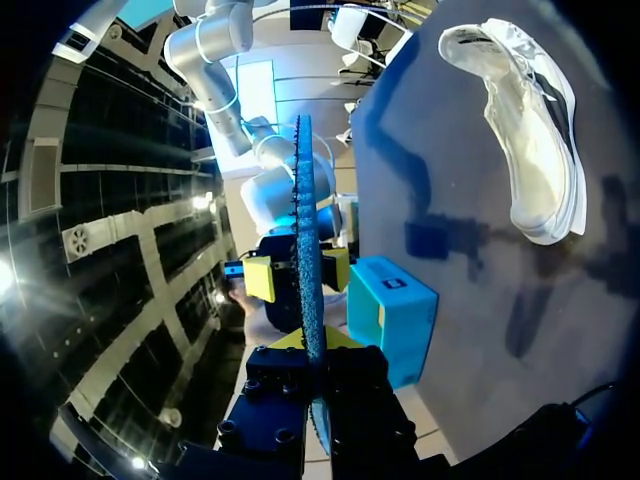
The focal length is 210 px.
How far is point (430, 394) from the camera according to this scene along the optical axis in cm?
40.7

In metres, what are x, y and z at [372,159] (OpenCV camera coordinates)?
(0.208, -0.329, 0.749)

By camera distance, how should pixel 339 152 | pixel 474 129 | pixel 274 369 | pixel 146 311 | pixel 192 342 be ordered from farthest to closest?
pixel 192 342, pixel 146 311, pixel 339 152, pixel 474 129, pixel 274 369

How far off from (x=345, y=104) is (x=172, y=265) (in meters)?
4.456

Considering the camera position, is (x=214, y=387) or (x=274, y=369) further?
(x=214, y=387)

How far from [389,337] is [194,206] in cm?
557.4

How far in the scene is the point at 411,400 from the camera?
1.552ft

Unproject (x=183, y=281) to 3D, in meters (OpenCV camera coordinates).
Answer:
(-3.103, 0.839, 4.115)

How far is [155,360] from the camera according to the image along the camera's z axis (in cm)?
268.6

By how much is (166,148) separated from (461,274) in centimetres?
533.0

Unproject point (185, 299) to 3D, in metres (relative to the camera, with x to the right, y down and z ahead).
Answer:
(-3.071, 1.259, 4.089)

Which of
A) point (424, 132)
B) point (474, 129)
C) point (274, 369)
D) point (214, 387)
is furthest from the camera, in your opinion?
point (214, 387)

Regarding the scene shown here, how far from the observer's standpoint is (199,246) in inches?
191.79

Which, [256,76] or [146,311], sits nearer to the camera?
[256,76]

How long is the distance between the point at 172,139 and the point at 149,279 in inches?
125.22

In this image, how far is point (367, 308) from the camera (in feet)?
2.667

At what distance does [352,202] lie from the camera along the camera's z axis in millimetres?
1711

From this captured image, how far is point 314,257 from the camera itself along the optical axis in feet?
0.260

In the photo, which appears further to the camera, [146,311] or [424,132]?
[146,311]

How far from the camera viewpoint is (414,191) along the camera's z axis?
1.620ft

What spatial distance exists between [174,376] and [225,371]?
134.0cm

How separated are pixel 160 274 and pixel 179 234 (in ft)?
3.662

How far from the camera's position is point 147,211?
315.8 centimetres
